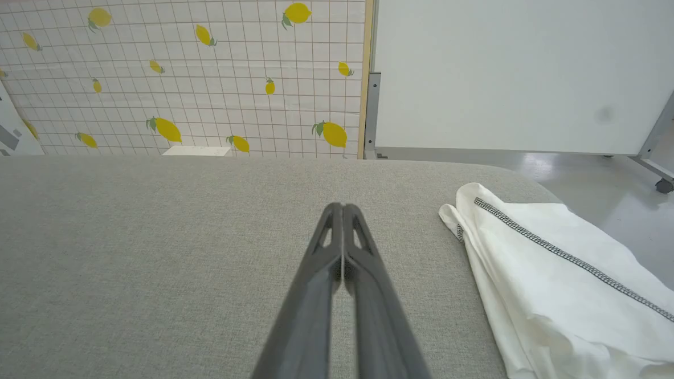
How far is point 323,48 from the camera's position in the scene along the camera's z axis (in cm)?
80.5

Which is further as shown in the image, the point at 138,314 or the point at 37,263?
the point at 37,263

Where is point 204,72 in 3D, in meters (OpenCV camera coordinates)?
(-0.415, -0.367, 0.859)

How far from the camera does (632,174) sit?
1.144 m

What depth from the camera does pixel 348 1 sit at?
738mm

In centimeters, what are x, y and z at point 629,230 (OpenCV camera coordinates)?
(93.3, 13.1, 87.0)

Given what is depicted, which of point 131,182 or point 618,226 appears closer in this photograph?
point 131,182

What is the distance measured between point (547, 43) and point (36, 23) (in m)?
1.640

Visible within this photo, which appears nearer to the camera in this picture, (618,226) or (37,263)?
(37,263)

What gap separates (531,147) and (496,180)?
2.889ft

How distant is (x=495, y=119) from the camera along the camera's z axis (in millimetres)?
1062

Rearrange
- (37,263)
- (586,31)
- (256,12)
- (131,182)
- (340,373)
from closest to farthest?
(340,373) < (37,263) < (131,182) < (256,12) < (586,31)

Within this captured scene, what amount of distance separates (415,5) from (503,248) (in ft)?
2.924

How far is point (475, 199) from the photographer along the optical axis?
12.29 inches

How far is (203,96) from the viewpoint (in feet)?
2.956

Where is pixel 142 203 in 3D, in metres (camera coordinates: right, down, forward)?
(-0.244, 0.017, 0.343)

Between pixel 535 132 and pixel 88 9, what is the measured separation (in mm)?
1573

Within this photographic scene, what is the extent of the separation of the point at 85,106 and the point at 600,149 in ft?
6.445

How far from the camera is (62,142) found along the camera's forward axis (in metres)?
1.027

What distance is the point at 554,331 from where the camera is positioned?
0.609ft

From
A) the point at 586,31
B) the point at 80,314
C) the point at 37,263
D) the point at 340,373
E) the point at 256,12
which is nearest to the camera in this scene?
the point at 340,373

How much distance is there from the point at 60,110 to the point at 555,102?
180.7 centimetres

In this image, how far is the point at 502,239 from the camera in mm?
271
